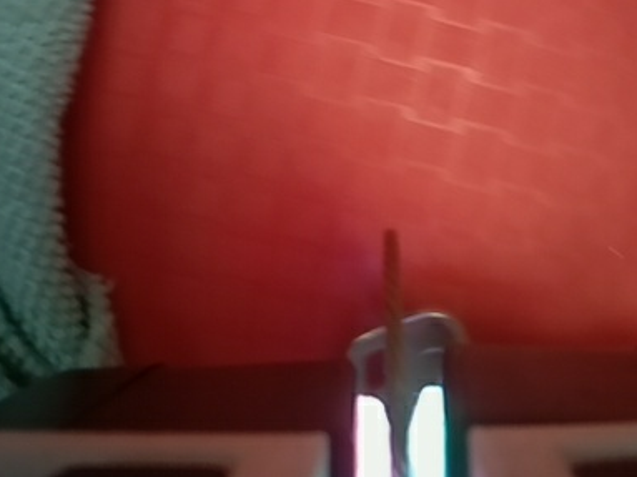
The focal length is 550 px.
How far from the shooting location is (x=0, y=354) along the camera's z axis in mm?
78

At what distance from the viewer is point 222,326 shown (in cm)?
8.9

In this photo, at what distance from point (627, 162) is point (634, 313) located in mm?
26

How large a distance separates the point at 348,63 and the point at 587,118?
0.130 feet

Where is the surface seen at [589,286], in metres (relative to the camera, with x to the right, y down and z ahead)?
(0.045, 0.008, 0.087)

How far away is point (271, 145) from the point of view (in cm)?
8.4

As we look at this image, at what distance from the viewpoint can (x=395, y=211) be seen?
0.281 ft

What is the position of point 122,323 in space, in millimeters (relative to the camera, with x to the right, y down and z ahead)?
(-30, 13, 88)

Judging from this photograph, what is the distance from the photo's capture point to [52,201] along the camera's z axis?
0.08m

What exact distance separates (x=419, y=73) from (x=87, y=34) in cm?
5.0

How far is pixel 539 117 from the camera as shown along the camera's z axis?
0.08 m

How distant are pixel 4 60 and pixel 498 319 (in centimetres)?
8.1

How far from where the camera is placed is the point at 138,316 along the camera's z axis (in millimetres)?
88

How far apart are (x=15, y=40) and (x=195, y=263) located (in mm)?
39

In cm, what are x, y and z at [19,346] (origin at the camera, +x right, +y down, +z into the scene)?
(-4.1, 1.5, 7.8)

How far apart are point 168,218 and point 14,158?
0.073ft

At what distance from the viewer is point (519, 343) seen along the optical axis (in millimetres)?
89

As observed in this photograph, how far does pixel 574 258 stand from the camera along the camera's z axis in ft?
0.28
